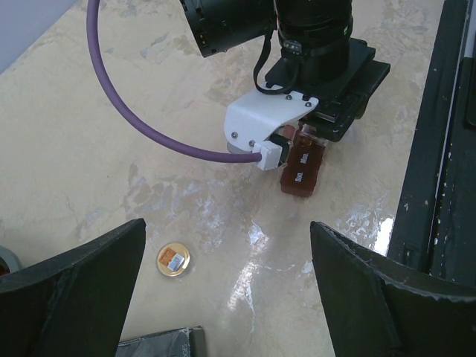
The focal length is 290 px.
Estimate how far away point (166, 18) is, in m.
0.552
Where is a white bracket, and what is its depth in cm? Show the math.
Position in the image: (256, 114)
Opposite edges: (226, 137), (295, 91)
Size in pixels = √((295 − 226)² + (137 − 91)²) = 83 px
True size ≈ 7.4 cm
Depth = focal length × true size ÷ size in pixels = 290 × 7.4 ÷ 83 = 25.9 cm
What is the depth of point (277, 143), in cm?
23.6
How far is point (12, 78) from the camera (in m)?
0.525
